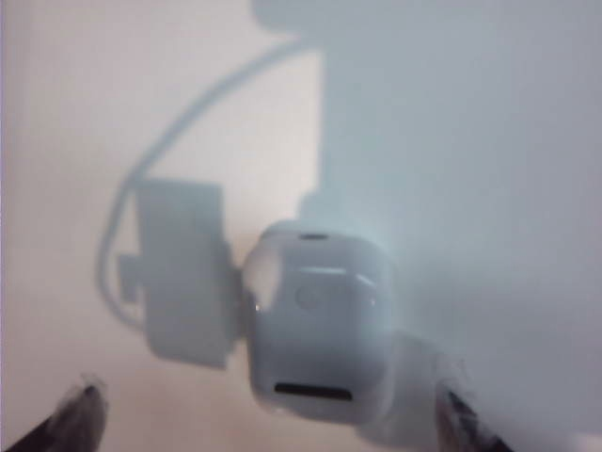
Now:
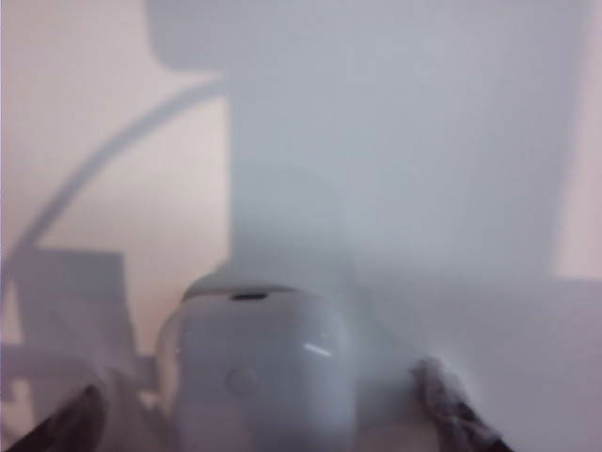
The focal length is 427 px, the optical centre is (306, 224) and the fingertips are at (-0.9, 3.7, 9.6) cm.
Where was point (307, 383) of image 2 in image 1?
[356, 305]
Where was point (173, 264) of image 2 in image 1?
[262, 200]
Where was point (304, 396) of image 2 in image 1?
[353, 315]
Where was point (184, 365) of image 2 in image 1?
[266, 279]
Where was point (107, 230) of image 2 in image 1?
[211, 166]
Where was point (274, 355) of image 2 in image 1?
[333, 280]
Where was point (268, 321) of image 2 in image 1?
[330, 254]
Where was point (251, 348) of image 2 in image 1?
[316, 273]
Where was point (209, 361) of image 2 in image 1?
[284, 278]
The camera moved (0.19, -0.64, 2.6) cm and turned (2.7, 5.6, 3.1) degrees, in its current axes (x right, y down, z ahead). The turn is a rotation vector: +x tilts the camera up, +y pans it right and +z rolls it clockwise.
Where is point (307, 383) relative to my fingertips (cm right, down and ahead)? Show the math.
Match in image 1: (356, 305)
Lens distortion: small
With the camera's turn undone = (356, 305) rotated by (-2.7, -5.6, -3.1) degrees = (319, 324)
Shift in y = 324 - 383 = -59 px
Pixels from centre = 324 - 224 = 100 px
Depth = (focal length * move down - pixels from centre * move ahead) / shift = (427 * (-0.64) - 100 * 2.6) / (-59) = (-273.28 - 260) / (-59) = -533.28 / (-59) = 9.0 cm
Right of the camera = (x - centre x) * depth / focal length = (307 - 306) * 9.0 / 427 = 0.0 cm
Down from the camera = (y - centre y) * depth / focal length = (383 - 224) * 9.0 / 427 = 3.4 cm
From the fingertips = (right, down, depth) - fingertips = (0.0, 3.4, 9.0) - (-0.9, 3.7, 9.6) = (0.9, -0.3, -0.6) cm
Would closing now pinch that exact spot? yes
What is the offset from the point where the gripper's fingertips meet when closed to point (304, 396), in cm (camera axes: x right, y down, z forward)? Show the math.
Match in image 1: (353, 315)
Lens distortion: small
With the camera's turn undone = (353, 315) rotated by (-2.7, -5.6, -3.1) degrees = (317, 334)
Shift in y = 334 - 396 = -62 px
Pixels from centre = 334 - 224 = 110 px
Depth = (focal length * move down - pixels from centre * move ahead) / shift = (427 * (-0.64) - 110 * 2.6) / (-62) = (-273.28 - 286) / (-62) = -559.28 / (-62) = 9.0 cm
Right of the camera = (x - centre x) * depth / focal length = (304 - 306) * 9.0 / 427 = 0.0 cm
Down from the camera = (y - centre y) * depth / focal length = (396 - 224) * 9.0 / 427 = 3.6 cm
From the fingertips = (right, down, depth) - fingertips = (0.0, 3.6, 9.0) - (-0.9, 3.7, 9.6) = (0.9, -0.1, -0.6) cm
Would closing now pinch that exact spot? yes
